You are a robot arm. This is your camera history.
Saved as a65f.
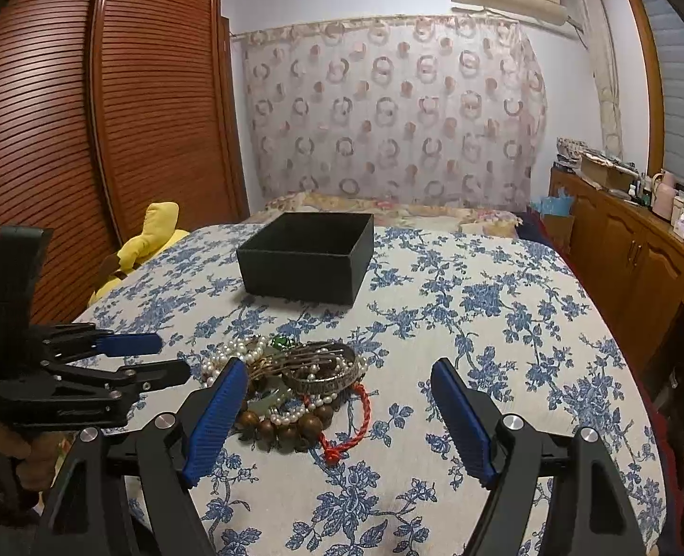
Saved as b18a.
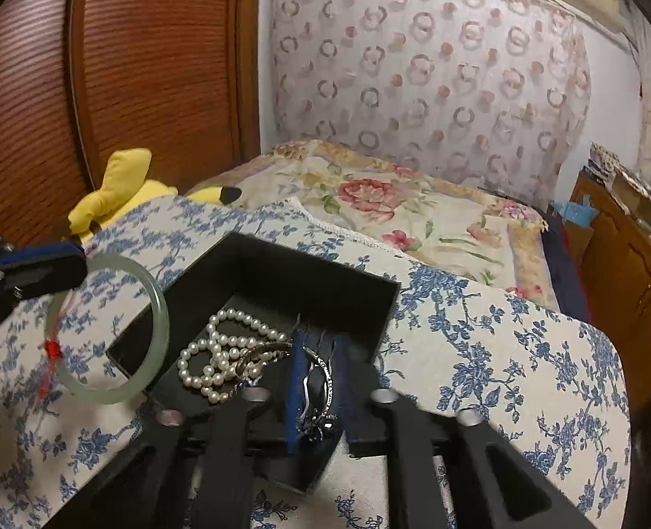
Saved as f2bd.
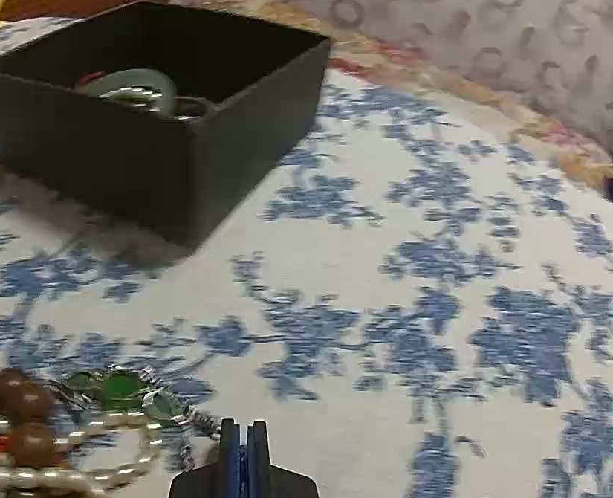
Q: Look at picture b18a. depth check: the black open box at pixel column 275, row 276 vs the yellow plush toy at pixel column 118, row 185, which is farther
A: yellow plush toy
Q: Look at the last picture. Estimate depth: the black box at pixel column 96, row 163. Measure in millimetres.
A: 163
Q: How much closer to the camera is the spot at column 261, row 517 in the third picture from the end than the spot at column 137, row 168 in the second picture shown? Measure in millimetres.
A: 366
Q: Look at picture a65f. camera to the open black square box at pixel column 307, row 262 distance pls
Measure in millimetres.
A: 281
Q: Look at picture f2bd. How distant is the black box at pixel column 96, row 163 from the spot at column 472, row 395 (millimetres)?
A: 165
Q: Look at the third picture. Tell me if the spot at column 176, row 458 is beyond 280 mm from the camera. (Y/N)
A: N
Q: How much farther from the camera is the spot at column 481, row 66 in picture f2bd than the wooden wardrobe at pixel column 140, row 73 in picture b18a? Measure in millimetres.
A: 1246
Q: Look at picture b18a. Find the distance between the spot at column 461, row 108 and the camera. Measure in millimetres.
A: 1457
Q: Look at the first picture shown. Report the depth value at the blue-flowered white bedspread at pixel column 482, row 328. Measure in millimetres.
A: 250
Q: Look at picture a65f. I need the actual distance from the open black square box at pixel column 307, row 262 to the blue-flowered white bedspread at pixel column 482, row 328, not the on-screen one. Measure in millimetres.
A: 181
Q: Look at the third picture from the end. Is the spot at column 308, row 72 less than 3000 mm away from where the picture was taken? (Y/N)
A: Y
